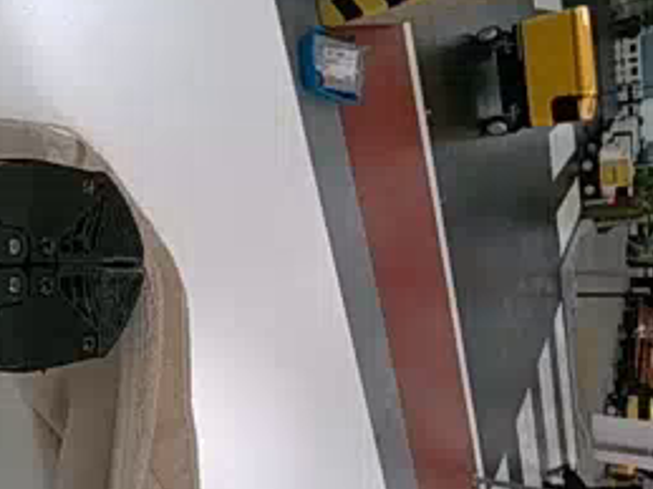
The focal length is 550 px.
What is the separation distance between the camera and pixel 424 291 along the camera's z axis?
298.3cm

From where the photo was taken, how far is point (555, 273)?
6.29m

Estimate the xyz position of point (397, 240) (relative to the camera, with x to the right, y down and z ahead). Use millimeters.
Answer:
(349, -17, 2717)

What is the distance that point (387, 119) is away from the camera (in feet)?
8.78

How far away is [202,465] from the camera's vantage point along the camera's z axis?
45.3cm

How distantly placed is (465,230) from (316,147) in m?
1.82

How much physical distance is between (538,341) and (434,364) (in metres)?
2.69

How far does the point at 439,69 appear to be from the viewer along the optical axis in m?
3.40

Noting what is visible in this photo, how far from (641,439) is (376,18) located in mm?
6832

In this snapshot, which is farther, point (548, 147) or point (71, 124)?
point (548, 147)

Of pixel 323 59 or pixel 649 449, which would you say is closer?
pixel 323 59

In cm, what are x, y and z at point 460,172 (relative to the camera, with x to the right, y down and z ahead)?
(88.4, -47.4, 364.1)

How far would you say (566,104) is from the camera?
371.4cm

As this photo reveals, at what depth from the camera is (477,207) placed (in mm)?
3919

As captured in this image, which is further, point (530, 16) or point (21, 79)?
point (530, 16)

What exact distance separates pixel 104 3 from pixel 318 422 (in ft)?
1.47

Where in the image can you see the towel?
[155, 407]

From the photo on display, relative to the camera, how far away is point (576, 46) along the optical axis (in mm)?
3571
